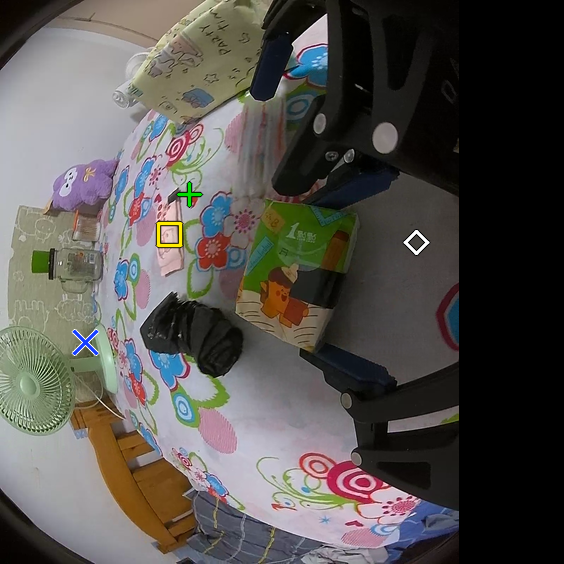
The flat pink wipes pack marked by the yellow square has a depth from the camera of 21 cm.
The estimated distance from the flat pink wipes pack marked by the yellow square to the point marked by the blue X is 51 cm.
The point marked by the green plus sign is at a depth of 20 cm.
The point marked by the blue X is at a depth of 47 cm.
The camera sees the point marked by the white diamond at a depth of 9 cm.
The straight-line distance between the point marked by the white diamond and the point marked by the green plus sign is 20 cm.
